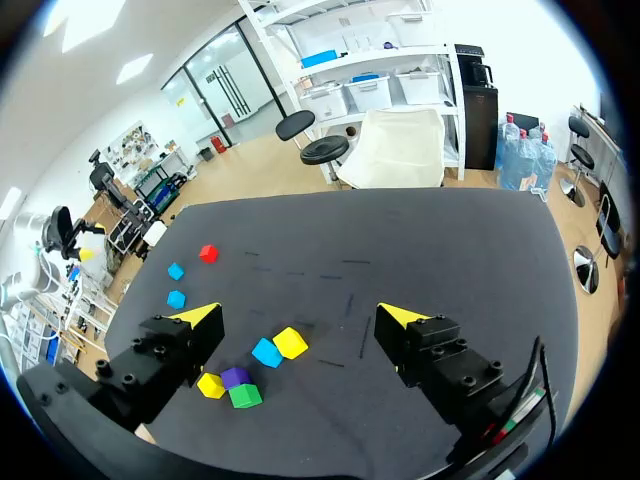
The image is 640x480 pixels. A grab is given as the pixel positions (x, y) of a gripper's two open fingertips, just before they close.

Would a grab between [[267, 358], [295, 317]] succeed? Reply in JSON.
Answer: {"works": false, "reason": "finger_hits_object"}

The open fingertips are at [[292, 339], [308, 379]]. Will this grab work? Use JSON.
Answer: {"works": false, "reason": "finger_hits_object"}

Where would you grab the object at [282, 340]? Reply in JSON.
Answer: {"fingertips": [[274, 333], [290, 367]]}

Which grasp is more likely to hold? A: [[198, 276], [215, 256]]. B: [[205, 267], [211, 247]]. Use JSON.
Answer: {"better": "B", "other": "finger_hits_object"}

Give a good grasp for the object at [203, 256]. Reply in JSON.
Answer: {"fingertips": [[202, 265], [219, 246]]}

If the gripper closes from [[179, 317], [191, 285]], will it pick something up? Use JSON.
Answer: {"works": false, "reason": "misses"}

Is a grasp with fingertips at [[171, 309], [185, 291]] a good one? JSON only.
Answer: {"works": true}

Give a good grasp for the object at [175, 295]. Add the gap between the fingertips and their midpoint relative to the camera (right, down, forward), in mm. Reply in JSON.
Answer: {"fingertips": [[173, 312], [185, 290]], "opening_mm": 62, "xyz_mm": [-292, 159, 405]}

